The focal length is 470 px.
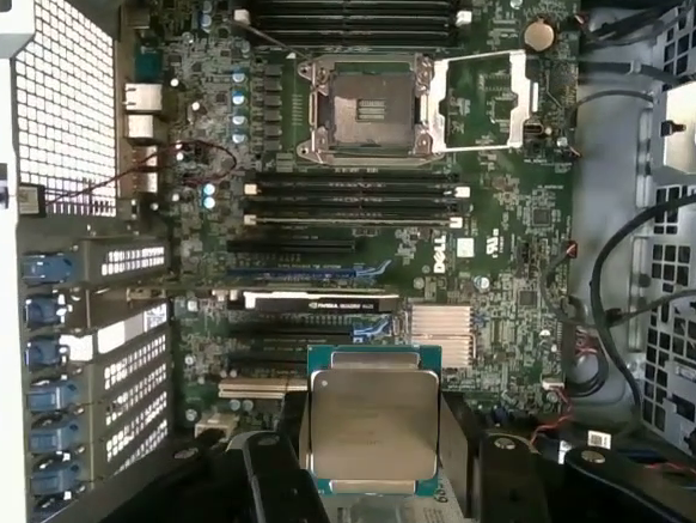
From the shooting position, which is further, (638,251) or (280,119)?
(638,251)

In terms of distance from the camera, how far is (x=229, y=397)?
0.341m

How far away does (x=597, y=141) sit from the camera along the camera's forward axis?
1.148 feet

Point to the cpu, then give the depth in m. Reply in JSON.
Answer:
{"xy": [376, 424], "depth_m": 0.159}

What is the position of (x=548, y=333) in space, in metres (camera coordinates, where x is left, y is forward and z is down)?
(-0.145, 0.344, 0.052)

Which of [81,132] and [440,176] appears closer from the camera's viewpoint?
[81,132]

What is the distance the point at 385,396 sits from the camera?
6.24 inches

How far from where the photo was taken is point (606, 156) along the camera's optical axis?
1.152 ft

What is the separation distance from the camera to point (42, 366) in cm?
22.2

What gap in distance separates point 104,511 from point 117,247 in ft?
0.679

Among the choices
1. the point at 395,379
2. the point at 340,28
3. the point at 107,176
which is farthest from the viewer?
the point at 340,28

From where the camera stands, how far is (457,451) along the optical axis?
0.131 metres

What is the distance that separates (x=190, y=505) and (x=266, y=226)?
0.823 ft

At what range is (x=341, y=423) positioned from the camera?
15.9 centimetres

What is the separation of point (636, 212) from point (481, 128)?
13.6 centimetres

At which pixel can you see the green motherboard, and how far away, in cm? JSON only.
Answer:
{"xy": [518, 260], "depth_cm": 34.1}

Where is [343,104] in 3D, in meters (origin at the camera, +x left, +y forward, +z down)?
(0.003, 0.328, -0.109)

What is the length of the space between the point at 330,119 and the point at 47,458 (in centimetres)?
25.8

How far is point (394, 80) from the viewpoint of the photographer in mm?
327
